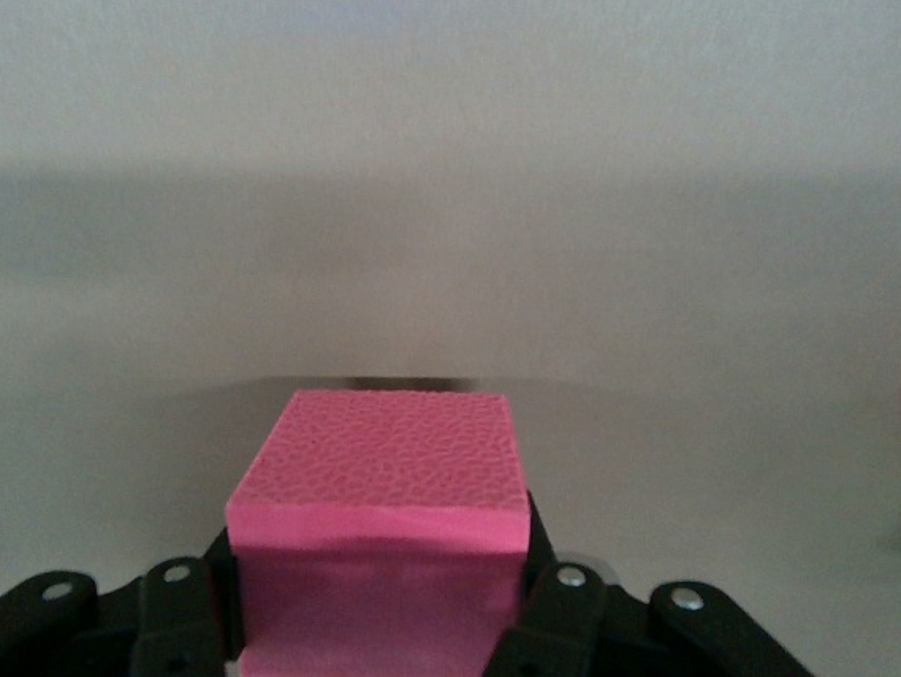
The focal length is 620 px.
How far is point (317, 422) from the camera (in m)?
0.15
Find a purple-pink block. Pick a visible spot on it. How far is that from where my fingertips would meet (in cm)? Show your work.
Where the fingertips would meet: at (392, 535), depth ≈ 16.4 cm
Purple-pink block: at (379, 509), depth ≈ 11.6 cm
Forward = object depth - fingertip depth = 11.6 - 16.4 = -4.8 cm
Right of the fingertips ≈ 0.1 cm
Down from the fingertips ≈ -2.3 cm
Total distance = √(forward² + right² + down²) = √((-4.8)² + 0.1² + (-2.3)²) = 5.3 cm
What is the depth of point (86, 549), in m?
0.21
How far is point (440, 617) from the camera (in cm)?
12.2
